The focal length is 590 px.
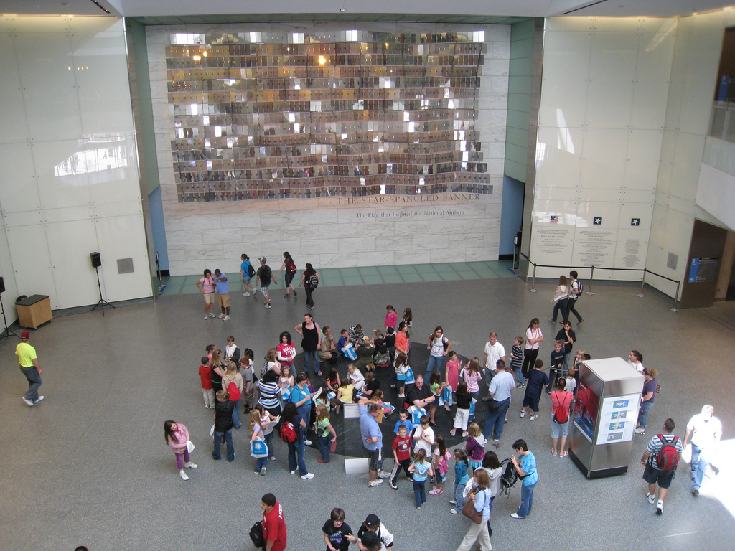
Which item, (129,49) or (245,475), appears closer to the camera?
(245,475)

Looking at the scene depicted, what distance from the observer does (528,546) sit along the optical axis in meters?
7.32

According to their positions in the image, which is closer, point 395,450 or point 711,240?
point 395,450

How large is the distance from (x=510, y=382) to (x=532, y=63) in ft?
31.6

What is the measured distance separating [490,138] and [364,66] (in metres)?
4.15

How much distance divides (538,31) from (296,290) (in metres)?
9.04

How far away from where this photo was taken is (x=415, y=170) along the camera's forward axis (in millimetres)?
16844

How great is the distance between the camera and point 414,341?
41.7 ft

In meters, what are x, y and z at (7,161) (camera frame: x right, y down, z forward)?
(-7.90, -2.50, 12.95)

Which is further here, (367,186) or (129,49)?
(367,186)

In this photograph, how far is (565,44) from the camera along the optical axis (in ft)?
48.3

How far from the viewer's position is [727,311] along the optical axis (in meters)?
14.3

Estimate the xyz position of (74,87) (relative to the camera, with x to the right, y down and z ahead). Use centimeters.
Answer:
(-657, -421, 1323)

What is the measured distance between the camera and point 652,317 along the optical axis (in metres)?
13.9

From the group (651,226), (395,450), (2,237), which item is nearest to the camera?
(395,450)

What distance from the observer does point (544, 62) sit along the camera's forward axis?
14891 mm

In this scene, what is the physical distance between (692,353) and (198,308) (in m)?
11.2

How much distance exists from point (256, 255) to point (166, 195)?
2.96 m

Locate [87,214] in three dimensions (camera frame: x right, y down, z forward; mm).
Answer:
(-6638, -1457, 14016)

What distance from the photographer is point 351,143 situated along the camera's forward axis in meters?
16.4

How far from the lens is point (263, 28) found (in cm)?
1532

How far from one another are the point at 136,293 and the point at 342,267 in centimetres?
580

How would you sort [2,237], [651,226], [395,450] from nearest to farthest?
[395,450]
[2,237]
[651,226]
